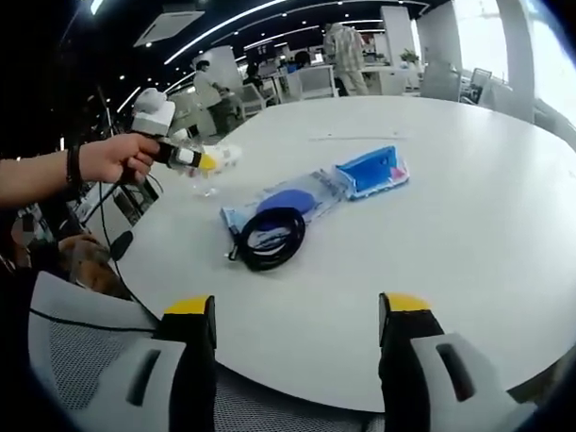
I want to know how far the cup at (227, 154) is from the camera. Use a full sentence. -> The cup at (227, 154) has a depth from the camera of 36.4cm.
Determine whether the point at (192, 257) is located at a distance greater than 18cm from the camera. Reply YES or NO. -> YES.
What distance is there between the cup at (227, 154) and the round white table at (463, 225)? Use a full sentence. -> Between the cup at (227, 154) and the round white table at (463, 225), the distance is 43.4cm.
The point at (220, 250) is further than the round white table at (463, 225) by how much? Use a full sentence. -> Relative to the camera, the point at (220, 250) is deeper than the round white table at (463, 225) by 10.8cm.
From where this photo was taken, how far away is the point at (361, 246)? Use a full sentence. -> In camera coordinates, the point at (361, 246) has a depth of 25.6cm.
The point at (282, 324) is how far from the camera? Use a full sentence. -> Along the camera's viewing axis, the point at (282, 324) is 20.7cm out.
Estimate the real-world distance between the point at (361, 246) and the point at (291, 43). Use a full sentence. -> A string stretched from the point at (361, 246) to the point at (291, 43) would measure 343.0cm.
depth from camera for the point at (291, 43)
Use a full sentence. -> Looking through the camera, the point at (291, 43) is about 228.3cm away.
